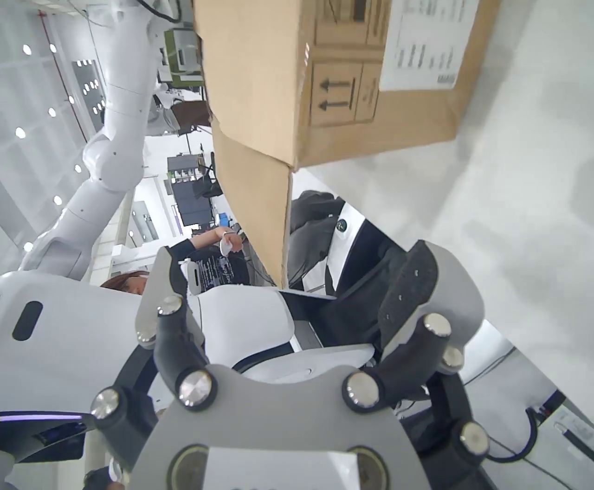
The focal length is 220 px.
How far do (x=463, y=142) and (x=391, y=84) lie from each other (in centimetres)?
10.6

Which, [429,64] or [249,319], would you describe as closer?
[429,64]

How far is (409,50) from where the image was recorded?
0.12 meters

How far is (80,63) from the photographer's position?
15.360ft

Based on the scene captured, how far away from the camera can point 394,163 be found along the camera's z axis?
0.26 m

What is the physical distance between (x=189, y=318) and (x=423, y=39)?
189mm

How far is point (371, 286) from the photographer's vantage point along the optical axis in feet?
2.43

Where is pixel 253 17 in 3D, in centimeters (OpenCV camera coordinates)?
(-2.1, -12.4, 11.6)

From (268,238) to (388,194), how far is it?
6.83 inches

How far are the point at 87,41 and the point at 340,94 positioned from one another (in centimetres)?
790.1

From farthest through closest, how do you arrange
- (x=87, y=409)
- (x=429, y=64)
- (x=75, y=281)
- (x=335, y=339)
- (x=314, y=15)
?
(x=335, y=339) → (x=75, y=281) → (x=87, y=409) → (x=429, y=64) → (x=314, y=15)

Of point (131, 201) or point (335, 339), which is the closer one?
point (335, 339)

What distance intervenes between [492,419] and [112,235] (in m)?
6.86

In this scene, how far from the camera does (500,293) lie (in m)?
0.19

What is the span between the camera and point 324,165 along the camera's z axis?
38.8 centimetres

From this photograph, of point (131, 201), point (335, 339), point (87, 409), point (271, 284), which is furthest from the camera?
point (131, 201)

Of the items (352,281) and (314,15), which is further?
(352,281)

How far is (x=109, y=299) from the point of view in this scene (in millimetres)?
401

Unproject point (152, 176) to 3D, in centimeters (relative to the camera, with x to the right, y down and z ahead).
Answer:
(-356.5, -159.6, 559.1)

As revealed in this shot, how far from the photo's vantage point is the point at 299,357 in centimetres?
48.2

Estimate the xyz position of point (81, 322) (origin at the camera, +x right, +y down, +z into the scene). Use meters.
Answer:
(-0.343, 0.138, 0.342)

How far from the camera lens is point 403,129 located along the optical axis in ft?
0.50

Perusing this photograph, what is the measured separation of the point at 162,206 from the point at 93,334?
20.855ft
